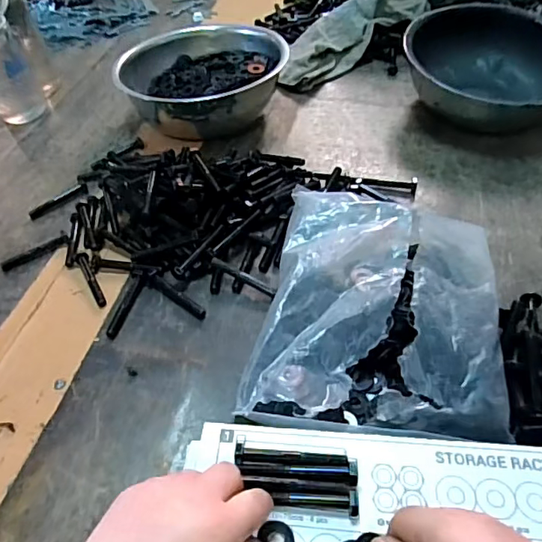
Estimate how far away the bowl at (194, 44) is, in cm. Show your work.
Edge pixels: (113, 83), (289, 47)
Real span ≈ 26.4 cm
Span in pixels = √((289 - 113)² + (83 - 47)²) = 180 px
Focal length ≈ 520 px
Distance = focal length × real span / span in pixels = 520 × 26.4 / 180 = 76.3 cm
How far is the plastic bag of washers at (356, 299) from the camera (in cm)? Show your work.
Edge pixels: (235, 402), (509, 402)
Real span ≈ 24.9 cm
Span in pixels = 509 - 235 = 274 px
Distance = focal length × real span / span in pixels = 520 × 24.9 / 274 = 47.3 cm
